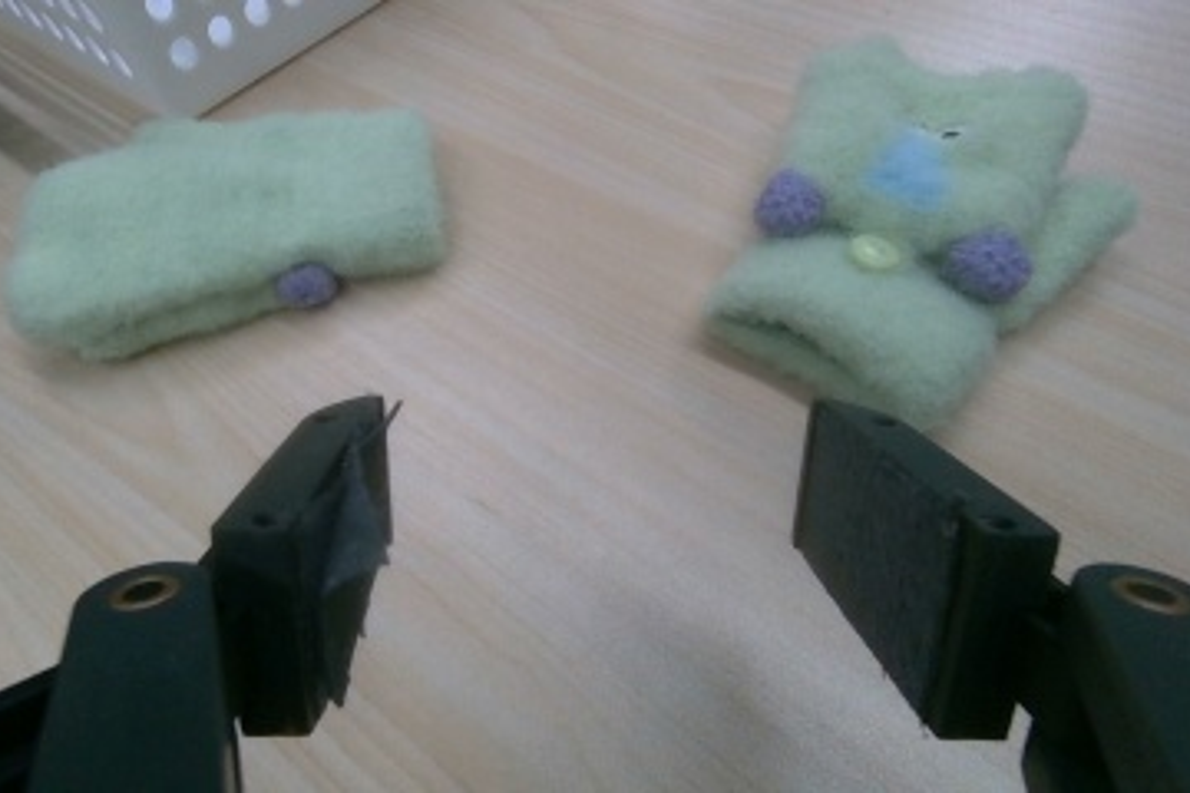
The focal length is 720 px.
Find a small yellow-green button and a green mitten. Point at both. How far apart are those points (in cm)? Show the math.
Small yellow-green button: pixel (877, 256), depth ≈ 16.0 cm
Green mitten: pixel (206, 226), depth ≈ 17.8 cm
Difference across the image ≈ 15.8 cm
Depth difference = 17.8 − 16.0 = 1.8 cm
Distance = √(difference across the image² + depth difference²) = √(15.8² + 1.8²) = 15.9 cm
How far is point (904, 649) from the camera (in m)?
0.076
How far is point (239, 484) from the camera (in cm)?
16.2
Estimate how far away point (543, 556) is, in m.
0.146
